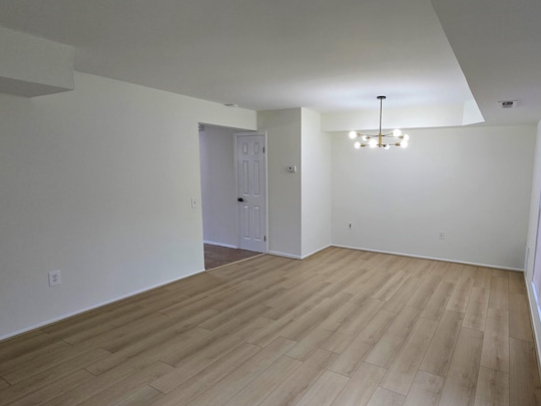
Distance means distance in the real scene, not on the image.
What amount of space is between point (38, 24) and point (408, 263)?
18.2 feet

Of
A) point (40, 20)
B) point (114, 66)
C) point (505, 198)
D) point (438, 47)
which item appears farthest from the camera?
point (505, 198)

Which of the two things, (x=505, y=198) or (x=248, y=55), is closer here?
(x=248, y=55)

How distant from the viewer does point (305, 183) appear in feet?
18.9

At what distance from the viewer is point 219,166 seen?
668 centimetres

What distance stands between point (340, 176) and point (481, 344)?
12.8 ft

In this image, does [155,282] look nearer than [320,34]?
No

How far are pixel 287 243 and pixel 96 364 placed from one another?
3698mm

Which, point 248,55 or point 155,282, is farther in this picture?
point 155,282

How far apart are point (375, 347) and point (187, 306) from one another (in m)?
2.02

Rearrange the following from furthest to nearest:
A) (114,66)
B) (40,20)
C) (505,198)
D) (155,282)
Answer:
(505,198) → (155,282) → (114,66) → (40,20)

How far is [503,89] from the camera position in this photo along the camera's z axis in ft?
8.86

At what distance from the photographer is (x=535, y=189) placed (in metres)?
4.52

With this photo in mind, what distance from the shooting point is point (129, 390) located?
239cm

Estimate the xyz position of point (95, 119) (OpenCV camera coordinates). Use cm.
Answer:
(-185, -88, 361)

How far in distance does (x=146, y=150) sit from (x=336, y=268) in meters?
3.25

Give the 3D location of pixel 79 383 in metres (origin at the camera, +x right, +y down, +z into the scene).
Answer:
(-1.40, 1.32, 2.46)

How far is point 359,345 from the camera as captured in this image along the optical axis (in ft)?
10.1

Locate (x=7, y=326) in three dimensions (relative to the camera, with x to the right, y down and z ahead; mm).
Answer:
(-2388, 1118, 3023)

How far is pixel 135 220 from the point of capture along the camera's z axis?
4.10 m

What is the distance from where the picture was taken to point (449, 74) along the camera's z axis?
3499 mm

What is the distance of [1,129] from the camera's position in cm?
291

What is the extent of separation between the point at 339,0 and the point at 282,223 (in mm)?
4251
